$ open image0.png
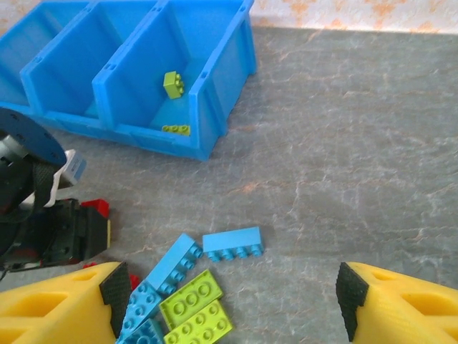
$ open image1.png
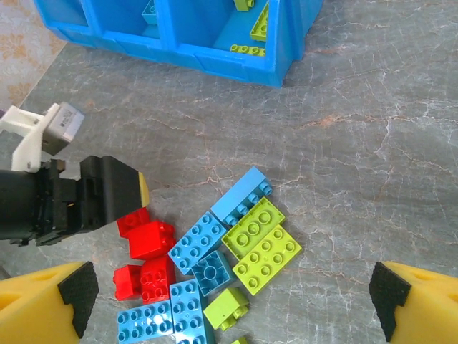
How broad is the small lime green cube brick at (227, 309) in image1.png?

0.038 m

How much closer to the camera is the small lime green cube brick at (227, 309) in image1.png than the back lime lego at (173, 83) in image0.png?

0.209 m

